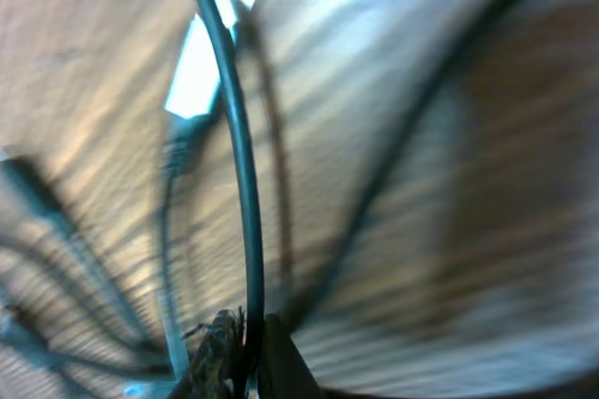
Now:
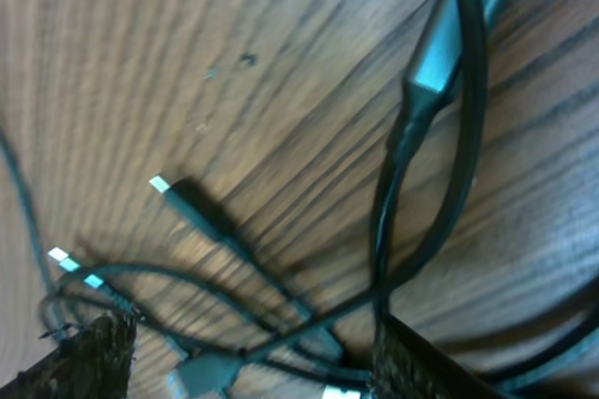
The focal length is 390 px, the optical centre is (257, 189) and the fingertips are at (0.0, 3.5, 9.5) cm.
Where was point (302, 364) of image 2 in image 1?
[108, 354]
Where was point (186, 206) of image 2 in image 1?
[22, 182]
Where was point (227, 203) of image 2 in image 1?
[58, 183]
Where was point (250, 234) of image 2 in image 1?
[76, 215]
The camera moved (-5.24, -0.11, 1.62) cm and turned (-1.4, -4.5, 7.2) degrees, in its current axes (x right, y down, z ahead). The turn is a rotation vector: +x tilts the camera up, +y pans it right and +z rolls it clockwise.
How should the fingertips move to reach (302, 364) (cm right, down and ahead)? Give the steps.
Match in image 1: (108, 354)
Lens distortion: small
Corrected for the turn = (108, 354) rotated by (1.4, 4.5, -7.2) degrees = (164, 354)
Disparity in x = 164 − 302 = -138 px
Pixels from centre = 164 − 257 = -93 px
Depth = (focal length × move right − pixels from centre × move ahead) / disparity = (390 × (-5.24) − (-93) × 1.62) / (-138) = (-2043.6 − (-150.66)) / (-138) = -1892.94 / (-138) = 13.7 cm
Right of the camera = (x − centre x) × depth / focal length = (302 − 257) × 13.7 / 390 = 1.6 cm
Down from the camera = (y − centre y) × depth / focal length = (364 − 189) × 13.7 / 390 = 6.1 cm
From the fingertips = (right, down, depth) − fingertips = (1.6, 6.1, 13.7) − (0.0, 3.5, 9.5) = (1.6, 2.6, 4.2) cm
Between the fingers? no
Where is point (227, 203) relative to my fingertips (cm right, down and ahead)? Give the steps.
Match in image 1: (58, 183)
Lens distortion: small
Corrected for the turn = (58, 183) rotated by (1.4, 4.5, -7.2) degrees = (95, 196)
Disparity in x = 95 − 227 = -132 px
Pixels from centre = 95 − 257 = -162 px
Depth = (focal length × move right − pixels from centre × move ahead) / disparity = (390 × (-5.24) − (-162) × 1.62) / (-132) = (-2043.6 − (-262.44)) / (-132) = -1781.16 / (-132) = 13.5 cm
Right of the camera = (x − centre x) × depth / focal length = (227 − 257) × 13.5 / 390 = -1.0 cm
Down from the camera = (y − centre y) × depth / focal length = (203 − 189) × 13.5 / 390 = 0.5 cm
From the fingertips = (right, down, depth) − fingertips = (-1.0, 0.5, 13.5) − (0.0, 3.5, 9.5) = (-1.0, -3.0, 4.0) cm
Between the fingers? no
